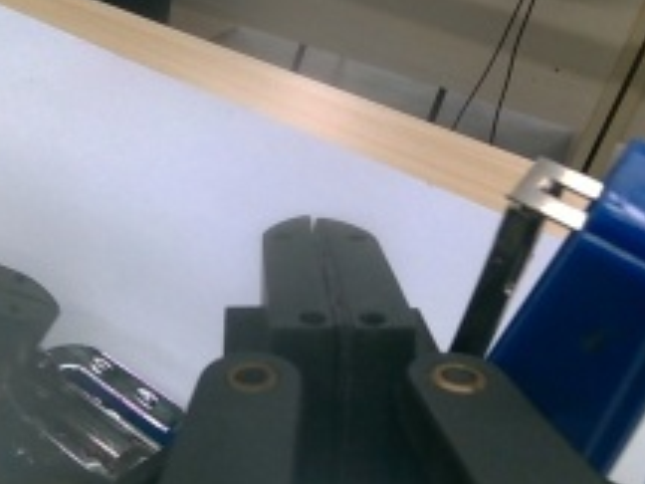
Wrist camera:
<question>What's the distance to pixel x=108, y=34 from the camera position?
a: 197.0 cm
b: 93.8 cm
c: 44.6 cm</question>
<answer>c: 44.6 cm</answer>
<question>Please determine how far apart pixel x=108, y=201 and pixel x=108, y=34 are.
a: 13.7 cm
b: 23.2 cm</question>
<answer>b: 23.2 cm</answer>
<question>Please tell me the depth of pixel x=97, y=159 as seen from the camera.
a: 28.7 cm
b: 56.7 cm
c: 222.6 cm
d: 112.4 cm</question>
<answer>a: 28.7 cm</answer>
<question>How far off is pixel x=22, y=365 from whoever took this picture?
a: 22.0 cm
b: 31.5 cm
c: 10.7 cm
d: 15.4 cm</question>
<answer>d: 15.4 cm</answer>
